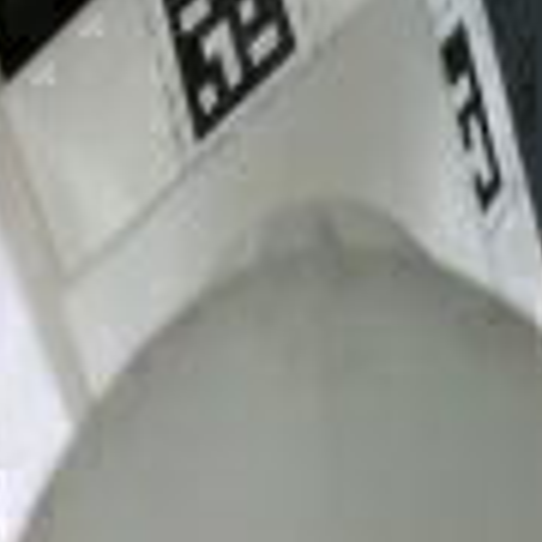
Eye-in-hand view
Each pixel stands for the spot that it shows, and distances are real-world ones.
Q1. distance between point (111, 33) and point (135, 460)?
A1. 4.8 in.

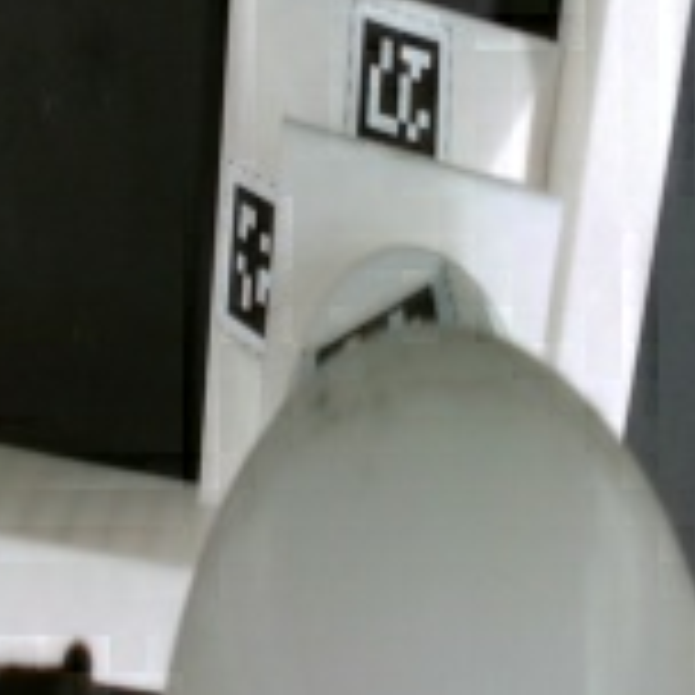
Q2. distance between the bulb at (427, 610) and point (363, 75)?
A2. 5.0 in.

